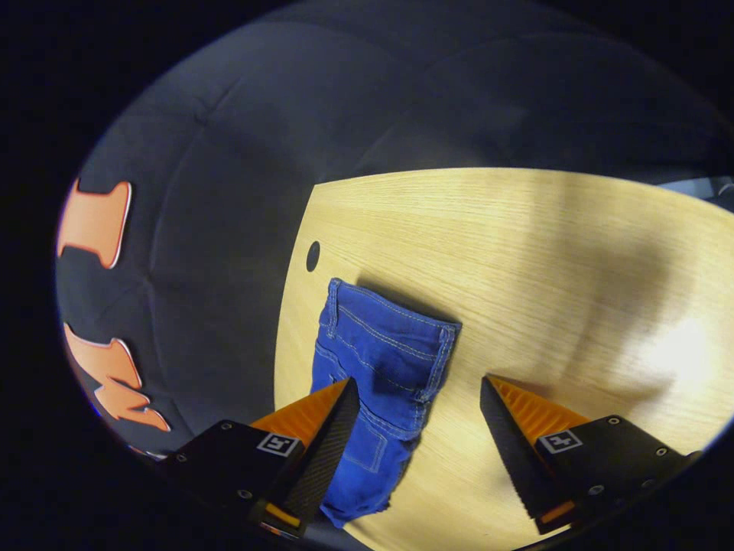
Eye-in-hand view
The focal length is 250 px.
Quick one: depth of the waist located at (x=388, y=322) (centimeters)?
I'd estimate 16.4 cm.
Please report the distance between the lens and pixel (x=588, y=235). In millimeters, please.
Close to 85 mm.
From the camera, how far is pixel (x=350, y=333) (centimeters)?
Maybe 19.9 cm.
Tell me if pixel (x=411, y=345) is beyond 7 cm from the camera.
Yes
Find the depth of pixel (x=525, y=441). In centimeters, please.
About 5.7 cm.
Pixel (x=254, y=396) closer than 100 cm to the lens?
Yes
